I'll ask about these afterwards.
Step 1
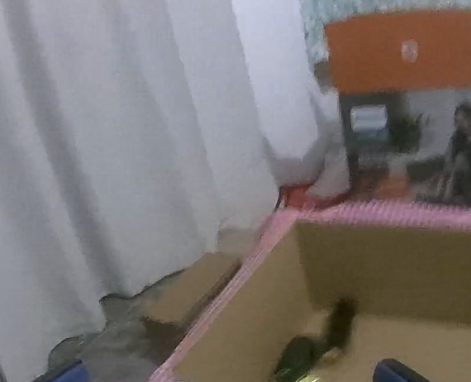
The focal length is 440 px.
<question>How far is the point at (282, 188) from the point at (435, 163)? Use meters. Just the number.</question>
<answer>0.61</answer>
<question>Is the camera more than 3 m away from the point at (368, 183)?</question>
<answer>no</answer>
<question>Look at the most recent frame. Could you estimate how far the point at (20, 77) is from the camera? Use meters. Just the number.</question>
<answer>1.07</answer>
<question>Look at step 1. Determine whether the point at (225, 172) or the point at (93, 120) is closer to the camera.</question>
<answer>point at (93, 120)</answer>
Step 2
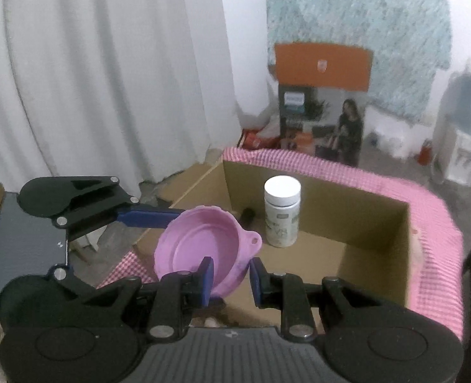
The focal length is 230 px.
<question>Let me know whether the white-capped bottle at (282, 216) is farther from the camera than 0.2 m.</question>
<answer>yes</answer>
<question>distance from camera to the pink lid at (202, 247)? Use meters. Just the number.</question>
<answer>0.17</answer>
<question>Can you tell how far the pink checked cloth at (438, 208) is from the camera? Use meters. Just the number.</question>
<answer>0.38</answer>
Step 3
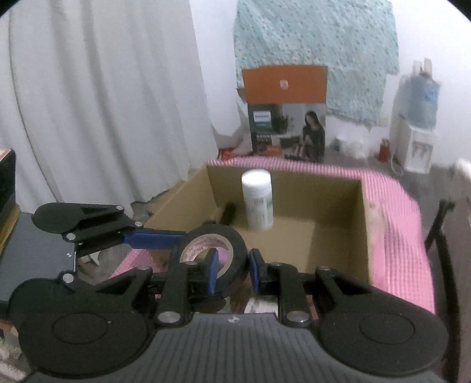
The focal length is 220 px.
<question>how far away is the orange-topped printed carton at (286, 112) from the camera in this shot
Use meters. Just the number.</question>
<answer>1.09</answer>
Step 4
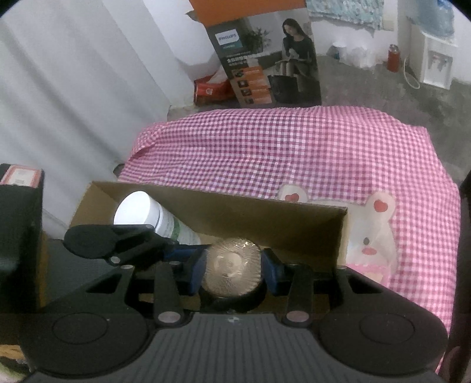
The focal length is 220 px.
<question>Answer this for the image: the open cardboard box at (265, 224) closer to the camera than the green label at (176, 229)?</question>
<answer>yes</answer>
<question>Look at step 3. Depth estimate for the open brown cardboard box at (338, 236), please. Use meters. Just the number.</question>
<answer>0.38</answer>
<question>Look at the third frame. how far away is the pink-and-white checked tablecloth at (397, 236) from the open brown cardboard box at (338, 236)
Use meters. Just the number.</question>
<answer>0.12</answer>
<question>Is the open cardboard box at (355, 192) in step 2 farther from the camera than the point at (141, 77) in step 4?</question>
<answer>no</answer>
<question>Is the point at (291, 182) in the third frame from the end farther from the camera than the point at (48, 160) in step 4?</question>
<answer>no</answer>
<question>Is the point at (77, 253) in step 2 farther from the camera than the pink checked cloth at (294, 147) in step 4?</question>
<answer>yes</answer>
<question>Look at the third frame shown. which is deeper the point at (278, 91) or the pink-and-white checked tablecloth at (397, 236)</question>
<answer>point at (278, 91)</answer>
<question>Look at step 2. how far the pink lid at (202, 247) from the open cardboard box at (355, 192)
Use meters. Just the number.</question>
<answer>0.24</answer>
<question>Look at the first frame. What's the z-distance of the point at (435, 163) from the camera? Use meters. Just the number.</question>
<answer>1.14</answer>
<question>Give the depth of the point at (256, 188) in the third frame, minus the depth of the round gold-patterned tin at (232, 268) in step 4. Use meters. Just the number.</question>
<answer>0.23</answer>
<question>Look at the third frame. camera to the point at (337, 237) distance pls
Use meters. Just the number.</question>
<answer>0.37</answer>
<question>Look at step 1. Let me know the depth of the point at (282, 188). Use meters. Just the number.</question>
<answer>1.62</answer>
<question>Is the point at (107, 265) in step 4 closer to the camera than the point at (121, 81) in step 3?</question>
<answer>yes</answer>
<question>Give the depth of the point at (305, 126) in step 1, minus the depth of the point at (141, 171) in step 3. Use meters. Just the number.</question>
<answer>0.48</answer>
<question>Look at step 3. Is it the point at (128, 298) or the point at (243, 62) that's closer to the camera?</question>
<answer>point at (128, 298)</answer>
